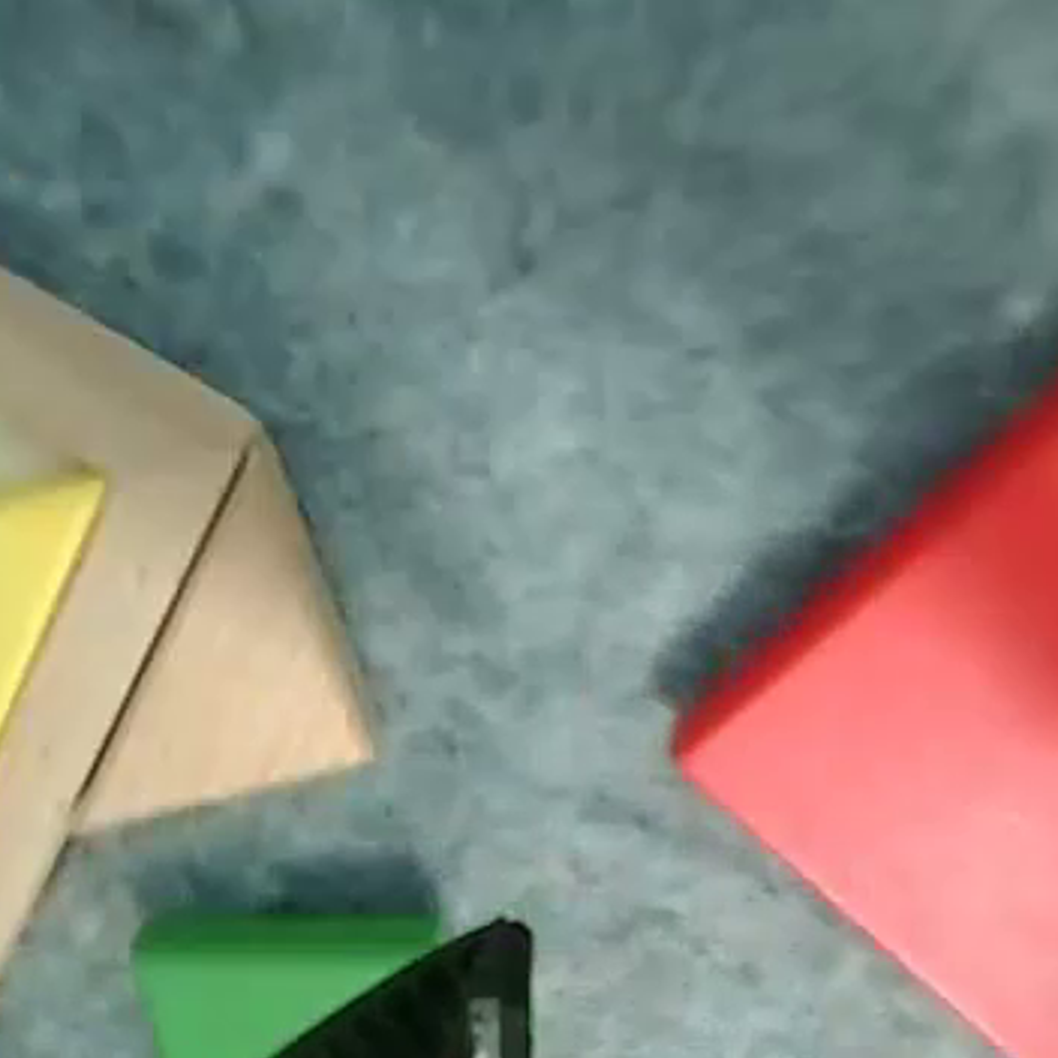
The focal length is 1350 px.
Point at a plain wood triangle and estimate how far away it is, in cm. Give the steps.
Location: (241, 662)
Edge pixels: (166, 632), (364, 727)
Size in the image = √((364 - 166)² + (727 - 632)²) = 220 px
Real size ≈ 2.2 cm
Depth = focal length × real size / size in the image = 1350 × 2.2 / 220 = 13.5 cm
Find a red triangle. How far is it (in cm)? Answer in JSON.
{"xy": [993, 710], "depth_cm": 13.5}
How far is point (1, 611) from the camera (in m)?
0.134
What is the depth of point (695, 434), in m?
0.132
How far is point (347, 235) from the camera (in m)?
0.125
